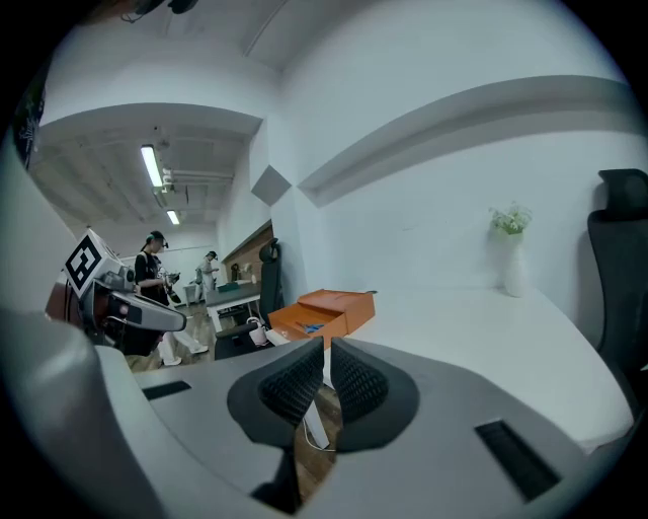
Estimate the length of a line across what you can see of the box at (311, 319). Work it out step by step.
Physical size ≈ 38.7 cm
Edge pixels: (268, 319), (371, 319)
Size in pixels = 371 - 268 = 103 px
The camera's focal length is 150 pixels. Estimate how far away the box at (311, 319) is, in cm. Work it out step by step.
Distance from the camera = focal length · physical size / size in pixels = 150 · 38.7 / 103 = 56.4 cm
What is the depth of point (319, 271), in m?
1.20
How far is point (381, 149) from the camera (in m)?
0.79
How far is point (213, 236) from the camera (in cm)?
539.2
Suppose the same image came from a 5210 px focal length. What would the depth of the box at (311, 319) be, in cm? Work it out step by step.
Distance from the camera = focal length · physical size / size in pixels = 5210 · 38.7 / 103 = 1957.5 cm
